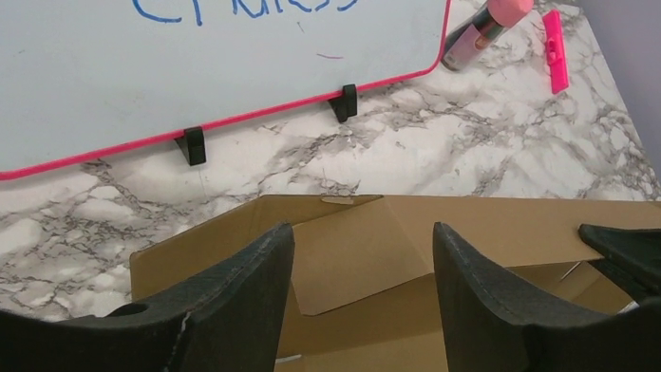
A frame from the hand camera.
- My fingers vs the pink-capped bottle: how far apart, left to right? (in cm)
- 14 centimetres to the right
- State the lateral offset of the whiteboard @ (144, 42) with respect to the gripper tips. (in cm)
- 15 centimetres to the left
- Along the gripper's forward direction, how far do the fingertips have left to the whiteboard? (in cm)
- about 16 centimetres
- How far am I from the cardboard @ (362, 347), measured at the fingertips? (in cm)
- about 23 centimetres
